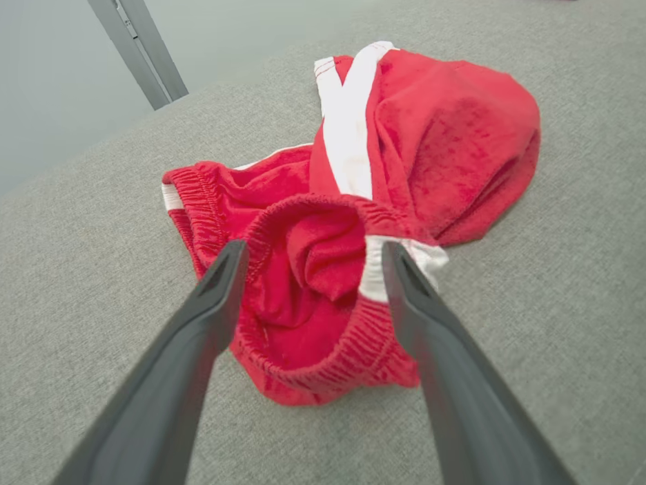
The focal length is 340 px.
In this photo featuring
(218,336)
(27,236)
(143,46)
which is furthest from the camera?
(143,46)

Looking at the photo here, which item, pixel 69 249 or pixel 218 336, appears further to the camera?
pixel 69 249

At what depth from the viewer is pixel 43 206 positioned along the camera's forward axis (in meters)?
0.280

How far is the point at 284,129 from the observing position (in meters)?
0.275

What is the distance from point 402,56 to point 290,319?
0.189 metres

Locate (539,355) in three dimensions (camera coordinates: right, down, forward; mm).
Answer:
(98, 51, 157)

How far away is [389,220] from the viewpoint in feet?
0.386

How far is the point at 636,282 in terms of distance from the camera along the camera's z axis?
171mm

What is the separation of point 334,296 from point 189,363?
0.286 ft

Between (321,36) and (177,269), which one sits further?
(321,36)

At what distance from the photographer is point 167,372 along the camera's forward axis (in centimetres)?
6.3

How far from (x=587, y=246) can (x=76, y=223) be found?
344 mm

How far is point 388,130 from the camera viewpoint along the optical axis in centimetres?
17.4

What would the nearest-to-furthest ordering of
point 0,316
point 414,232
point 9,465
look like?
point 414,232 < point 9,465 < point 0,316

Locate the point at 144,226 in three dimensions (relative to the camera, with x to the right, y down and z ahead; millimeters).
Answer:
(-128, -11, 233)

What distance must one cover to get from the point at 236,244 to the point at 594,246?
0.190 metres

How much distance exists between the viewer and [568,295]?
170 millimetres

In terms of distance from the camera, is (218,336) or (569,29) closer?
(218,336)

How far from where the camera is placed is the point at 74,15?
19.32 inches

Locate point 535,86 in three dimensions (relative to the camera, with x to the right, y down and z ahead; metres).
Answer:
(0.163, -0.119, 0.258)

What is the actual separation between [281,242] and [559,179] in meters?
0.173

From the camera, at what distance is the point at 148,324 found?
185 millimetres

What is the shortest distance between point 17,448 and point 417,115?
26.2 cm
